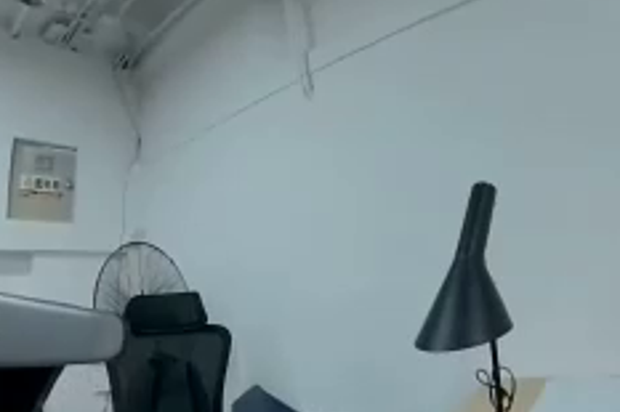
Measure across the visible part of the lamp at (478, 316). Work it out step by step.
True size: about 11.2 cm
Opposite edges: (429, 316), (509, 316)
Size in the image = 509 - 429 = 80 px
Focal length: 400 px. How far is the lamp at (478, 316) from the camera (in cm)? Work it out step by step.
Depth = focal length * true size / size in the image = 400 * 11.2 / 80 = 56.0 cm
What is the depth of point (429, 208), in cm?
145.9
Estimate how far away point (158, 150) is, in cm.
273.6
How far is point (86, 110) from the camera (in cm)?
268.7
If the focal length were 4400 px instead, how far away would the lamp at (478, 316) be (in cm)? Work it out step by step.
Depth = focal length * true size / size in the image = 4400 * 11.2 / 80 = 616.0 cm
